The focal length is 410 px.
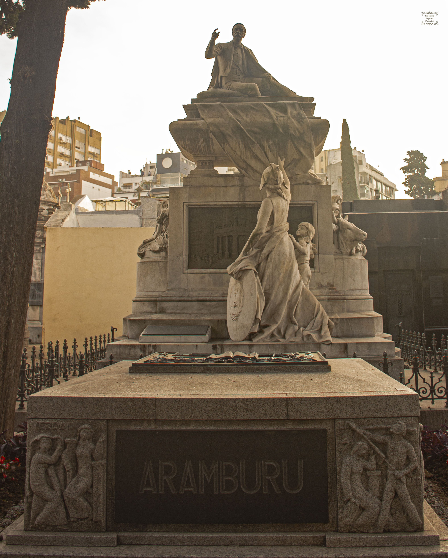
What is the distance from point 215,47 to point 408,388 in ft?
28.6

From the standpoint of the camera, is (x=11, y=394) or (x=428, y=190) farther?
(x=428, y=190)

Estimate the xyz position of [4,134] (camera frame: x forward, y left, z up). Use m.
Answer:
(5.77, 3.11, 2.05)

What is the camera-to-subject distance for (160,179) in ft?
160

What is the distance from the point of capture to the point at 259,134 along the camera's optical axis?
8.51m

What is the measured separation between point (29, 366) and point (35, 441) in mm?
5387

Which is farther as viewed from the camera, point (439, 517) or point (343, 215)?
point (343, 215)

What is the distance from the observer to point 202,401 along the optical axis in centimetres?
304

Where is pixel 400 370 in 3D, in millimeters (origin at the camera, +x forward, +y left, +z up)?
(6516, -2826, -1469)

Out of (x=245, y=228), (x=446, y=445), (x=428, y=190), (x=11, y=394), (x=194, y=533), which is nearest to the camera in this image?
(x=194, y=533)

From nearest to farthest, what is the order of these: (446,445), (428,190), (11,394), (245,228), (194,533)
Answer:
(194,533) < (446,445) < (11,394) < (245,228) < (428,190)

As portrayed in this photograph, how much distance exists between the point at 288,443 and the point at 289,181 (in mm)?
6348

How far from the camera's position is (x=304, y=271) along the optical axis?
7.33 metres

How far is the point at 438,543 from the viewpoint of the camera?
2.80m

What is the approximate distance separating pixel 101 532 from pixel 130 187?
66.2 metres

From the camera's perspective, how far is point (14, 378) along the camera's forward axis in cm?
546

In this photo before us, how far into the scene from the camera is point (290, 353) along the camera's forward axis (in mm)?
4695

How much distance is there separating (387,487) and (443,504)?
48.9 inches

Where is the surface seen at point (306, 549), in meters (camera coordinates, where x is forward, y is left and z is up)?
(2.77, -0.56, -1.84)

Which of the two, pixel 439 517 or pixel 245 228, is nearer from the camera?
pixel 439 517

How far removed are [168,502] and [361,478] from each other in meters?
1.41

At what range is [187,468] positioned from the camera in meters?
3.02

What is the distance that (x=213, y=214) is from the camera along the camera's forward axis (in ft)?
27.6
